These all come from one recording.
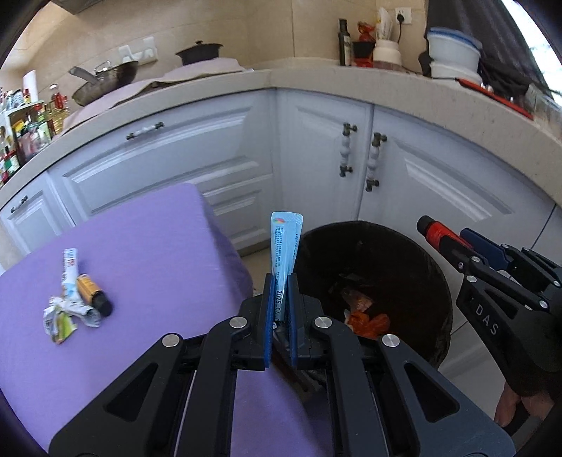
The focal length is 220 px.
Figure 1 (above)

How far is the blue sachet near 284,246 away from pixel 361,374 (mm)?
about 96 millimeters
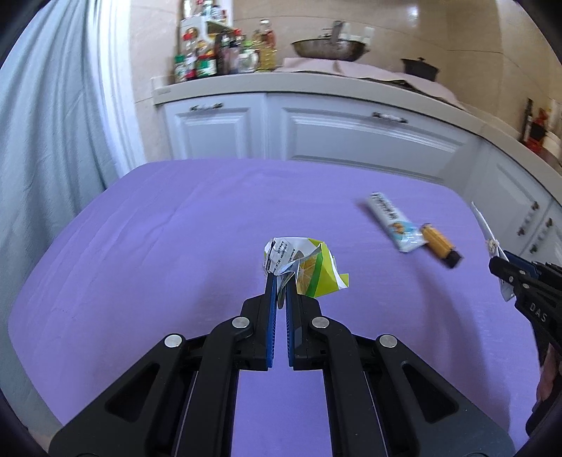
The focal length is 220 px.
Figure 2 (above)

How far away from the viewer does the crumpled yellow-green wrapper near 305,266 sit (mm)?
about 129 millimeters
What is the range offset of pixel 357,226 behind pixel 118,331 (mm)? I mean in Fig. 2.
about 125 millimeters
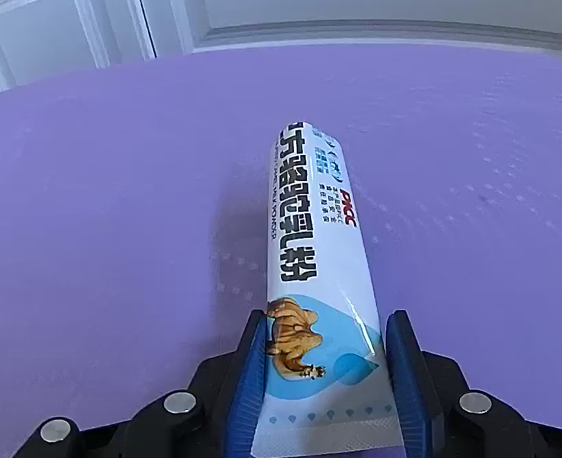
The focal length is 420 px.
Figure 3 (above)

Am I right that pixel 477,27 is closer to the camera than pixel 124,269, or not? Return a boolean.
false
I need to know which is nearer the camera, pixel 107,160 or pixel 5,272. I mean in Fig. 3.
pixel 5,272
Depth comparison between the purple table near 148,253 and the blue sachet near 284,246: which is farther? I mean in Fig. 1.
the purple table
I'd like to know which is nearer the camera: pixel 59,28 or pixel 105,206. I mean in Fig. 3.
pixel 105,206
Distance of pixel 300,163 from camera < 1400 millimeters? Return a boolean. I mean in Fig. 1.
true
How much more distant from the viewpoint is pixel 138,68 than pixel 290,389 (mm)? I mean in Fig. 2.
about 327 millimeters
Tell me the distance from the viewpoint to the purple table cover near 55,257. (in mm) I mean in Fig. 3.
about 177 millimeters
